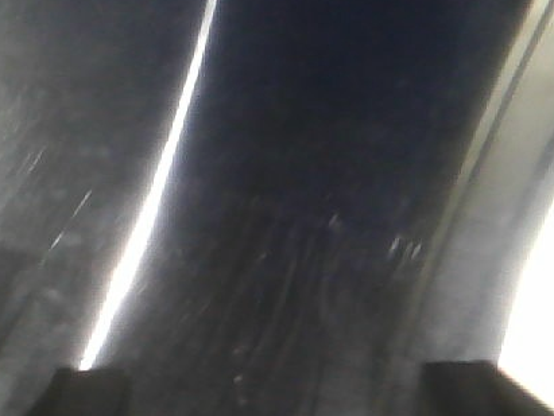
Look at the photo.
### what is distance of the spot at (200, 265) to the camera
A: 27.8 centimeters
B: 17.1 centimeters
A: 27.8 centimeters

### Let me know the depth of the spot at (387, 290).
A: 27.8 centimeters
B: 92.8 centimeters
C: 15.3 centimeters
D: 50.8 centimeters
A: 27.8 centimeters

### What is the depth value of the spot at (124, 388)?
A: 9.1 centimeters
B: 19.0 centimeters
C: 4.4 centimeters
A: 9.1 centimeters

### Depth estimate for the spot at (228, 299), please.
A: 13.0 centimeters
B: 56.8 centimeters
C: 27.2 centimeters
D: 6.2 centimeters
C: 27.2 centimeters

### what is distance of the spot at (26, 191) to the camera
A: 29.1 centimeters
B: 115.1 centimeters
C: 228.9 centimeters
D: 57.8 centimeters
A: 29.1 centimeters

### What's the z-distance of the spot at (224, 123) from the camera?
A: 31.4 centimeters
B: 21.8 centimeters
A: 31.4 centimeters

